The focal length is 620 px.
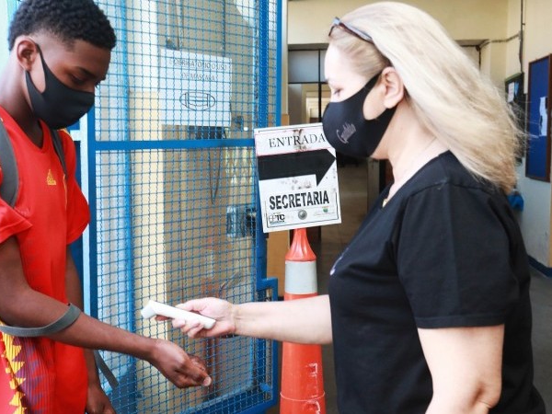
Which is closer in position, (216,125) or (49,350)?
(49,350)

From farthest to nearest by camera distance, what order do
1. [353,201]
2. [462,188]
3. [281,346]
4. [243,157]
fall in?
[353,201] > [281,346] > [243,157] > [462,188]

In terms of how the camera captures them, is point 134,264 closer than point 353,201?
Yes

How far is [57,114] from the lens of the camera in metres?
1.61

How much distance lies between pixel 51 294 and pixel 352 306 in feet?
2.63

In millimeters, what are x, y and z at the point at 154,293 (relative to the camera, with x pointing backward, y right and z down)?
(-2761, -547, 386)

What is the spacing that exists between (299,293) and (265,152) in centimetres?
76

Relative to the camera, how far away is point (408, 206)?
125cm

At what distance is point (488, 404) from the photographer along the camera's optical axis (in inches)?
48.6

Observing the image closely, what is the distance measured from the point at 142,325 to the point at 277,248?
3.35 m

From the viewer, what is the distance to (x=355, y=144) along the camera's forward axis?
1.52 metres

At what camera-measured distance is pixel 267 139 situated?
3.01 metres

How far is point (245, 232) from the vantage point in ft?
10.4

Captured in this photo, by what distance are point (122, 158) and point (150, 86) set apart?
33cm

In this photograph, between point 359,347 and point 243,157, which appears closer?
point 359,347

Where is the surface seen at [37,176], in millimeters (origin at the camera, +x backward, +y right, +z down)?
(-1543, -605, -78)

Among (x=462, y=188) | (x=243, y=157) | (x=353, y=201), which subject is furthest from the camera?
(x=353, y=201)

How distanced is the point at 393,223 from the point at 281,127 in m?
1.81

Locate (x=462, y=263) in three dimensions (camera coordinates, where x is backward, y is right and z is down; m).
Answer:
(-1.17, 0.34, 0.10)

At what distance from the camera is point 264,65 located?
3140mm

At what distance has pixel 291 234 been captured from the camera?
7.19m

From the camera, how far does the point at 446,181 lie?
123cm

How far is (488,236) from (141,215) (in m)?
1.75
